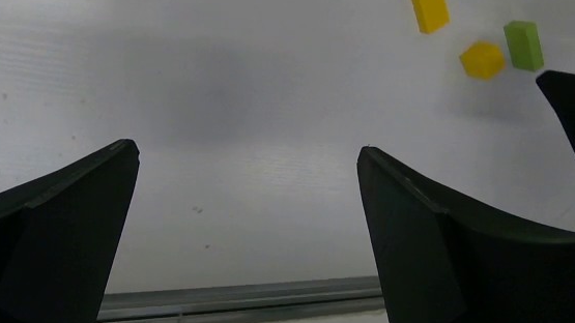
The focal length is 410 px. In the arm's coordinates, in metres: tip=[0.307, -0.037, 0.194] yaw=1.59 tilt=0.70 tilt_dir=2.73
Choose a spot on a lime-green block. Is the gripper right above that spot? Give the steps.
Lime-green block: at (523, 40)
Going straight down, the gripper lands at: (179, 70)
Error right in the picture ≈ 0.330 m
Error up in the picture ≈ 0.017 m
Picture right, in the arm's axes = (cos(yaw), sin(yaw)) = (cos(1.59), sin(1.59)) = (-0.019, 1.000)
Picture up, in the arm's axes = (-sin(yaw), cos(yaw)) = (-1.000, -0.019)
Move = error right * picture right + error up * picture up = 0.330 * (-0.019, 1.000) + 0.017 * (-1.000, -0.019) = (-0.023, 0.330) m
Target = tip + move = (0.307, -0.037) + (-0.023, 0.330) = (0.284, 0.293) m
Length of the move = sqrt((-0.023)^2 + 0.330^2) = 0.331 m
Lined up (within 0.02 m)? 0.331 >= 0.02, so no
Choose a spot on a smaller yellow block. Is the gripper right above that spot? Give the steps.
Smaller yellow block: at (482, 60)
Going straight down, the gripper lands at: (179, 70)
Error right in the picture ≈ 0.276 m
Error up in the picture ≈ 0.001 m
Picture right, in the arm's axes = (cos(yaw), sin(yaw)) = (cos(1.59), sin(1.59)) = (-0.019, 1.000)
Picture up, in the arm's axes = (-sin(yaw), cos(yaw)) = (-1.000, -0.019)
Move = error right * picture right + error up * picture up = 0.276 * (-0.019, 1.000) + 0.001 * (-1.000, -0.019) = (-0.006, 0.276) m
Target = tip + move = (0.307, -0.037) + (-0.006, 0.276) = (0.301, 0.239) m
Length of the move = sqrt((-0.006)^2 + 0.276^2) = 0.276 m
Lined up (within 0.02 m)? 0.276 >= 0.02, so no
